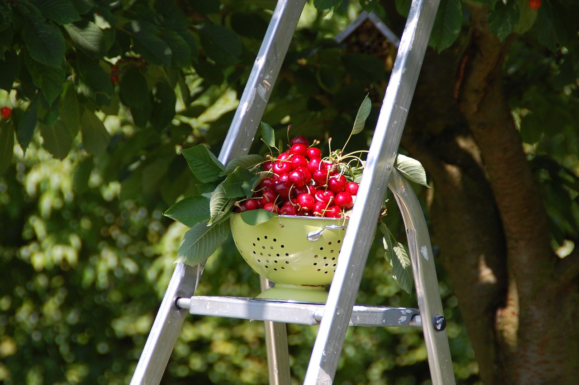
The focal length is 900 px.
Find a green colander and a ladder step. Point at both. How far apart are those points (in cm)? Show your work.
Green colander: pixel (291, 254), depth: about 137.4 cm
Ladder step: pixel (295, 311), depth: about 127.5 cm
Difference across the image: about 7.3 cm
Depth difference = 137.4 - 127.5 = 9.9 cm
Total distance = sqrt(difference across the image^2 + depth difference^2) = sqrt(7.3^2 + 9.9^2) = 12.3 cm
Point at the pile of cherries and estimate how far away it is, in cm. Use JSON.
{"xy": [302, 184], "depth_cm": 137.9}
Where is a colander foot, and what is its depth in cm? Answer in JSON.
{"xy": [296, 293], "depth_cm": 140.2}
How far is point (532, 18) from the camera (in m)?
1.94
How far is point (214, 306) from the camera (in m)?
1.35
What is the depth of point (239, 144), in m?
1.52
